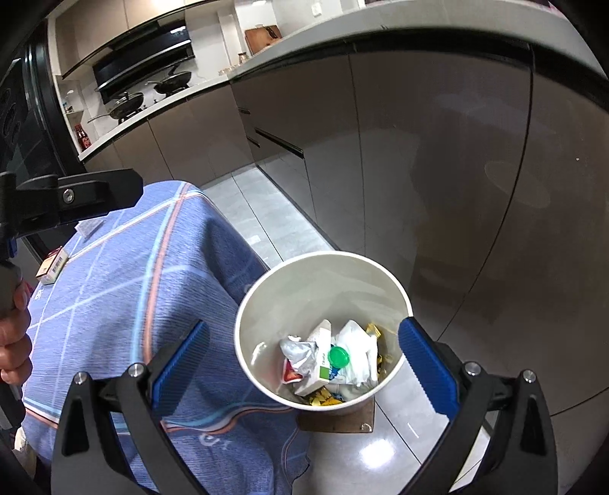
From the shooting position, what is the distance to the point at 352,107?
41.5cm

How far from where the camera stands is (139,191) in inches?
3.57

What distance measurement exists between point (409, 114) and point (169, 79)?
182.5cm

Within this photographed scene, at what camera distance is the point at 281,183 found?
1.278 meters

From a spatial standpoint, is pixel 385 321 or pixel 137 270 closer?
pixel 137 270

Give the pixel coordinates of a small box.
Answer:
[53,265]

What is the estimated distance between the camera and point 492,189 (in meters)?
0.228

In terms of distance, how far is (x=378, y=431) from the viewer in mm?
466

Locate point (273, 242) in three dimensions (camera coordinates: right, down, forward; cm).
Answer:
(-15.4, -4.9, 109.1)

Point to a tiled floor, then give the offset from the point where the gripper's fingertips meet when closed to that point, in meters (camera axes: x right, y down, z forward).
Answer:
(267, 213), offset (-0.217, -0.253, 1.138)

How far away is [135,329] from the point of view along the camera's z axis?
0.153 metres

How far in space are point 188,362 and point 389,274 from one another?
231 millimetres

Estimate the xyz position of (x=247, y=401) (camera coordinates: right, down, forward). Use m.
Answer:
(-0.077, 0.193, 0.254)

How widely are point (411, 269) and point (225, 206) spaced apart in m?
1.230

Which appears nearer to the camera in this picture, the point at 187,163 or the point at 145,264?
the point at 145,264

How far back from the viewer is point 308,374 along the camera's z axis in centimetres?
32.0

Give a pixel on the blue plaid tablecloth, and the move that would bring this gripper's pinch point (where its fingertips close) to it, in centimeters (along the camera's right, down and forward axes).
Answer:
(114, 286), offset (-21.7, 0.1, 6.8)

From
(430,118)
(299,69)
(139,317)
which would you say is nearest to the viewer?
(139,317)

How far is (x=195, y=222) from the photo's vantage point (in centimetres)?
25.0

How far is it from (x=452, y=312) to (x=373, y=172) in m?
0.346
